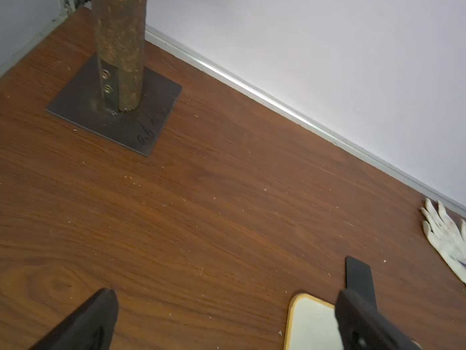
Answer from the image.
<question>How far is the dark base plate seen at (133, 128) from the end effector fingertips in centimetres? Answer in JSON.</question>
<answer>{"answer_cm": 29.1}</answer>
